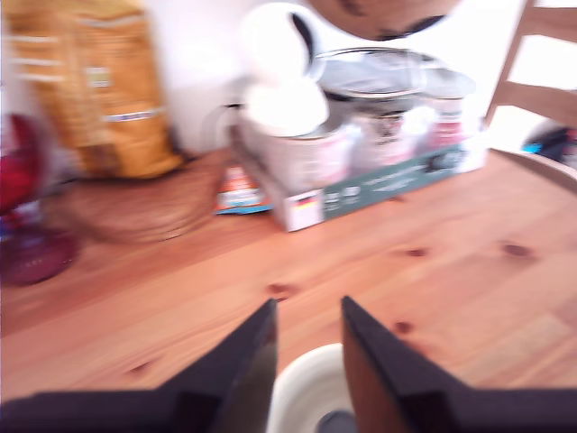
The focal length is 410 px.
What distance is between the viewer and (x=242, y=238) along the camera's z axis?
1.790ft

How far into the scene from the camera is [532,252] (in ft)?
1.689

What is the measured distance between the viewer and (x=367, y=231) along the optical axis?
55.3 centimetres

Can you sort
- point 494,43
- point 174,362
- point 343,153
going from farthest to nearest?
1. point 494,43
2. point 343,153
3. point 174,362

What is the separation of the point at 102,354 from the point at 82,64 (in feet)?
1.057

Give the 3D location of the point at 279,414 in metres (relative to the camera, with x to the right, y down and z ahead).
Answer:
(-0.009, 0.143, 0.293)

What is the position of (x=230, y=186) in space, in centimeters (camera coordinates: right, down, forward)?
(-8.8, -4.2, 58.6)

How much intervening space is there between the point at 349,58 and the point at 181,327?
50.1 cm

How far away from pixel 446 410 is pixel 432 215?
555 millimetres

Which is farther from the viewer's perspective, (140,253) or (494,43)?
(494,43)

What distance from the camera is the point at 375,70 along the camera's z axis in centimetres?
63.1

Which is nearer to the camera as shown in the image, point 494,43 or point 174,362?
point 174,362

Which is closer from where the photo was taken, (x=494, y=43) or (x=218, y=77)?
(x=218, y=77)

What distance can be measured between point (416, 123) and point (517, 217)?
7.59 inches

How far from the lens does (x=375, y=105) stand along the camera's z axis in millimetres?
546

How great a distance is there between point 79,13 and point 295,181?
0.991 feet

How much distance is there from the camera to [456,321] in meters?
0.432

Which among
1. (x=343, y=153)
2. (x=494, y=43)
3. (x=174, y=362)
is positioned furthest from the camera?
(x=494, y=43)

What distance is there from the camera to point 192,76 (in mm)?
627

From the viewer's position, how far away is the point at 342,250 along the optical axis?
52.3 cm

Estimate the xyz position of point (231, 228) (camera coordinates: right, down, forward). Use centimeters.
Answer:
(-8.4, 1.9, 56.2)

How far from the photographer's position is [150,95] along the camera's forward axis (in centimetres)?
51.8

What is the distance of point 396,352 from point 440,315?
0.380m
